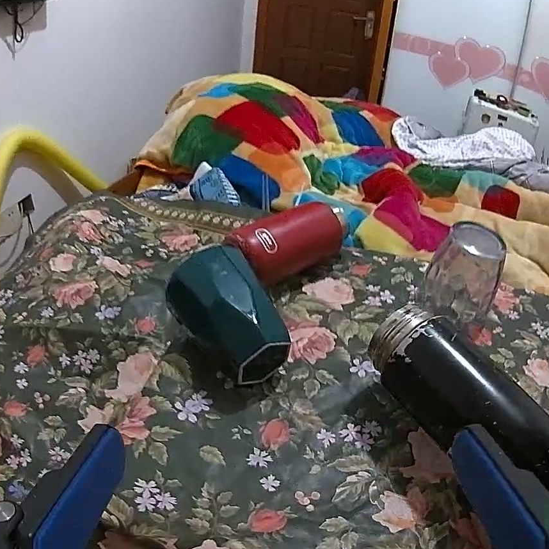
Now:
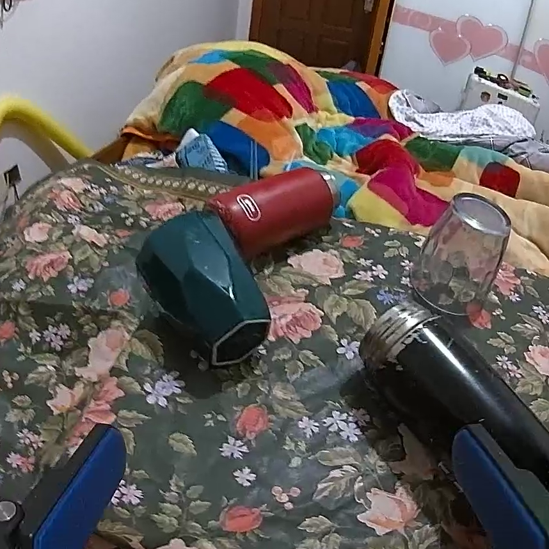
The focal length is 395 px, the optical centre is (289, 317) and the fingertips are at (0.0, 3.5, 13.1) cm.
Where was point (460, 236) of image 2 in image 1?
[460, 261]
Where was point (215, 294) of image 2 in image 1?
[240, 320]
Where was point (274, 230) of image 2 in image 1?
[289, 261]
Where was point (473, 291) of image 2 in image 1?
[474, 311]
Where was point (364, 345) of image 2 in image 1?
[371, 351]
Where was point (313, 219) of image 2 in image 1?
[324, 249]
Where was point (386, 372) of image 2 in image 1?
[395, 366]
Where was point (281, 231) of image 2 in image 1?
[296, 262]
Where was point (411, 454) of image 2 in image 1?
[419, 460]
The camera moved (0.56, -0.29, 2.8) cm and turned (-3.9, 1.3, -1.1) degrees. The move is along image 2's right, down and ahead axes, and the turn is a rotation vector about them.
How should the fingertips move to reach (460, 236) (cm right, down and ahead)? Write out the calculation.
Same point in image 1: (460, 261)
Lens distortion: too large to triangulate
Depth by eye ≈ 27.1 cm
Right of the camera ≈ 12.8 cm
Down from the camera ≈ -6.0 cm
From the fingertips = (right, down, depth) - fingertips = (12.8, -6.0, 27.1) - (0.0, 3.5, 13.1) = (12.8, -9.5, 14.0) cm
Between the fingers? no
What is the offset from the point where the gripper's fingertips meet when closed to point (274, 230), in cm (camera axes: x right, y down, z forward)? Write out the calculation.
Same point in image 1: (289, 261)
Lens distortion: small
Corrected for the turn = (289, 261) rotated by (3.9, -1.3, 1.1) degrees = (281, 233)
Parallax in x = 281 - 274 = 7 px, too small to triangulate
Depth by eye ≈ 31.0 cm
Right of the camera ≈ -1.2 cm
Down from the camera ≈ -7.0 cm
From the fingertips = (right, down, depth) - fingertips = (-1.2, -7.0, 31.0) - (0.0, 3.5, 13.1) = (-1.2, -10.5, 17.9) cm
Between the fingers? no
